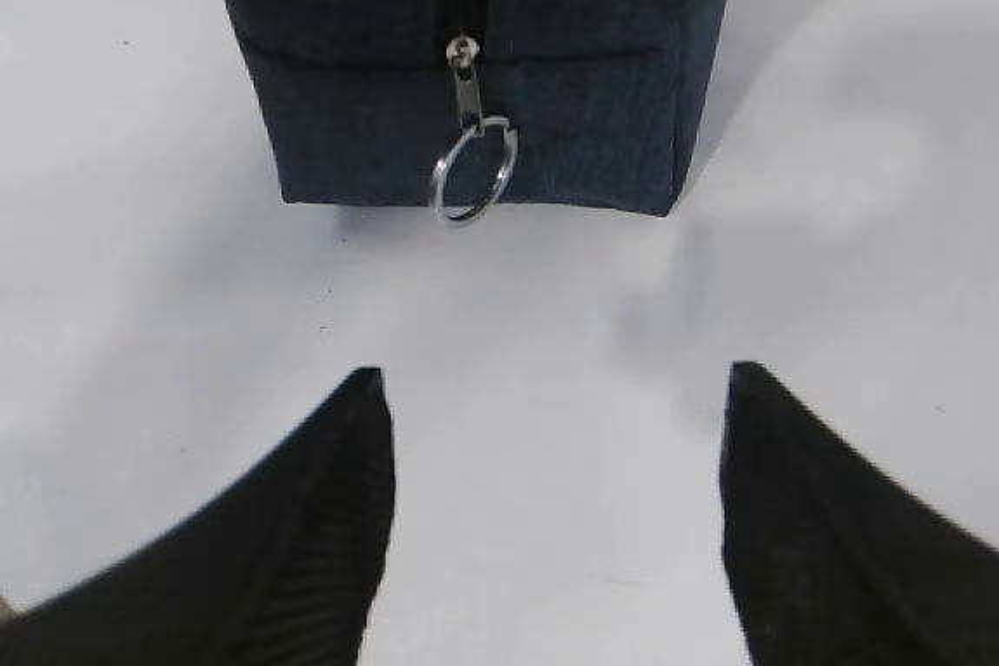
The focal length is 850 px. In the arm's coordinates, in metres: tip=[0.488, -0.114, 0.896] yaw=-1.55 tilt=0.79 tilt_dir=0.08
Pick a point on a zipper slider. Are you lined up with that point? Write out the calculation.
Zipper slider: at (461, 49)
Going straight down, the gripper lands at: (574, 493)
Gap right in the picture ~ -0.021 m
Gap up in the picture ~ 0.090 m
Picture right, in the arm's axes = (cos(yaw), sin(yaw)) = (cos(-1.55), sin(-1.55)) = (0.021, -1.000)
Picture up, in the arm's axes = (-sin(yaw), cos(yaw)) = (1.000, 0.021)
Move = gap right * picture right + gap up * picture up = -0.021 * (0.021, -1.000) + 0.090 * (1.000, 0.021) = (0.090, 0.023) m
Target = tip + move = (0.488, -0.114) + (0.090, 0.023) = (0.578, -0.091) m
Length of the move = sqrt(0.090**2 + 0.023**2) = 0.093 m
Lined up (within 0.02 m)? 0.093 >= 0.02, so no
